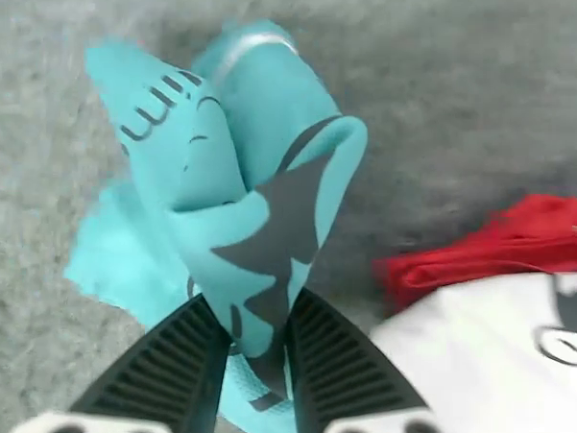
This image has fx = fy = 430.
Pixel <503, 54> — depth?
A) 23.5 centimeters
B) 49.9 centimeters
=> A
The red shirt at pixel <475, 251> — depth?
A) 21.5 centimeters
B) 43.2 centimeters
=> A
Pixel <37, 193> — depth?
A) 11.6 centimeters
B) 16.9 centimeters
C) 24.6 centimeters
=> C
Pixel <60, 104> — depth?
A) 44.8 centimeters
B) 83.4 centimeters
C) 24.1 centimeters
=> C
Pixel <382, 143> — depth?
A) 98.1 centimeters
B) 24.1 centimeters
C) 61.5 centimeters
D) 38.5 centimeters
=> B
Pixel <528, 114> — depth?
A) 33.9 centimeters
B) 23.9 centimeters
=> B
